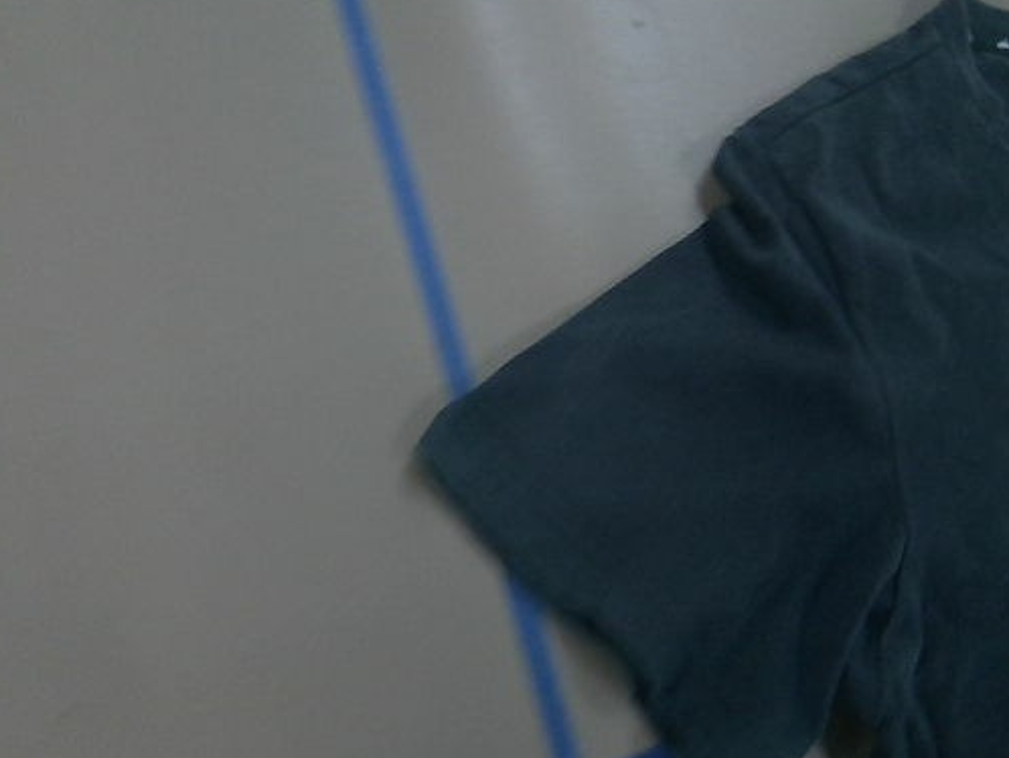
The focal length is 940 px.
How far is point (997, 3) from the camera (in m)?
0.47
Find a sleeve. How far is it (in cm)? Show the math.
Pixel: (673, 469)
Edge pixels: (584, 308), (860, 621)
Span in pixels = sqrt((860 - 584)^2 + (621 - 308)^2) = 417 px
Physical span ≈ 15.8 cm
Distance = focal length * physical span / span in pixels = 940 * 15.8 / 417 = 35.6 cm
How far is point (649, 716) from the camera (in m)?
0.34
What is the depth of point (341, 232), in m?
0.35
